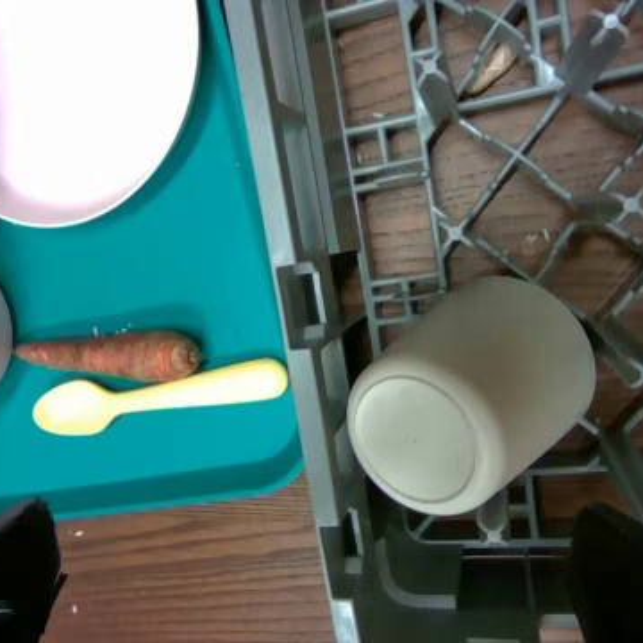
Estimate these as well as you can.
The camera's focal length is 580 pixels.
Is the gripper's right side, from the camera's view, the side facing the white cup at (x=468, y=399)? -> yes
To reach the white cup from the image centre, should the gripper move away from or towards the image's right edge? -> towards
